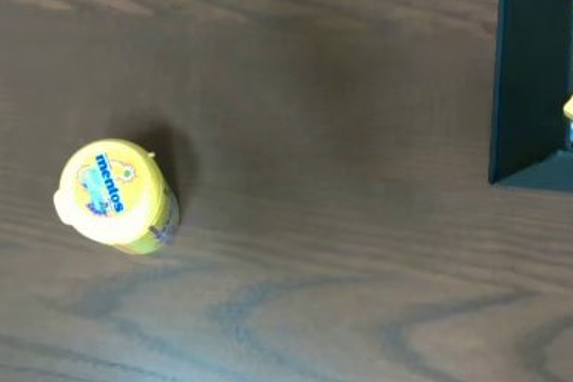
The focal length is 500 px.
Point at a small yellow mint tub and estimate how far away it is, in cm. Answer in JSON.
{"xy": [114, 196], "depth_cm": 26.2}
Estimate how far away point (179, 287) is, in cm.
35.0
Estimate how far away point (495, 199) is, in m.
0.34
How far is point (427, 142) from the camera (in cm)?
35.2
